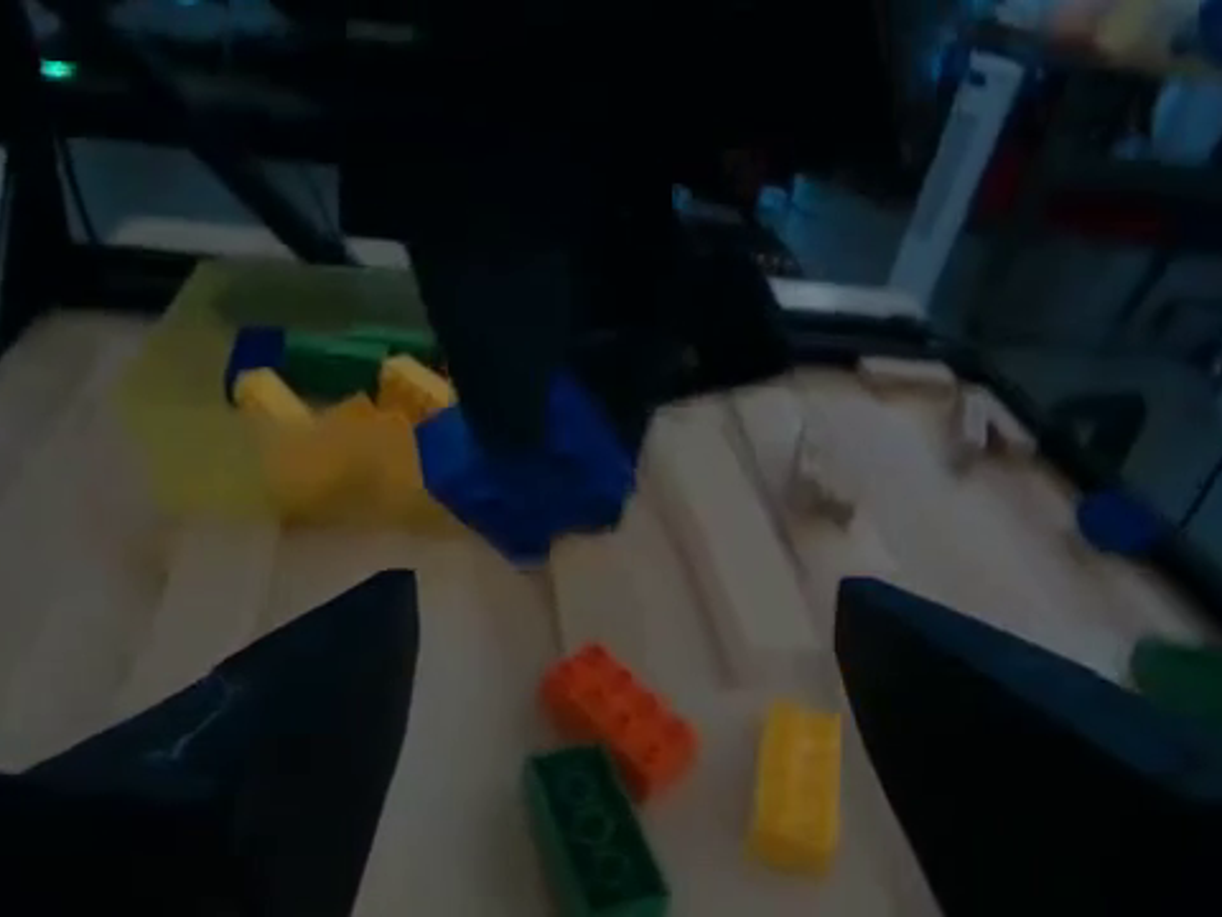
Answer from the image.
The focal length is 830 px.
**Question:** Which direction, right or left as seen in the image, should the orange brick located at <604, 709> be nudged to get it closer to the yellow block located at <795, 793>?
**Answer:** right

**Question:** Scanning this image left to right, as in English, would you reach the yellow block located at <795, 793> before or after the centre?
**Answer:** after

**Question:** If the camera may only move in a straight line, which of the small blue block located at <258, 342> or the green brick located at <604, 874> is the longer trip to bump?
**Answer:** the small blue block

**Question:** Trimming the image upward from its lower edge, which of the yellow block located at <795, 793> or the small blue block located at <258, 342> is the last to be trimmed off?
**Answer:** the small blue block

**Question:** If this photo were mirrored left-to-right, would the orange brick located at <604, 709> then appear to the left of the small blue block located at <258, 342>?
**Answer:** yes

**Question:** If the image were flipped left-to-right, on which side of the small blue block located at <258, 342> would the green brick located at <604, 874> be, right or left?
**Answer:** left

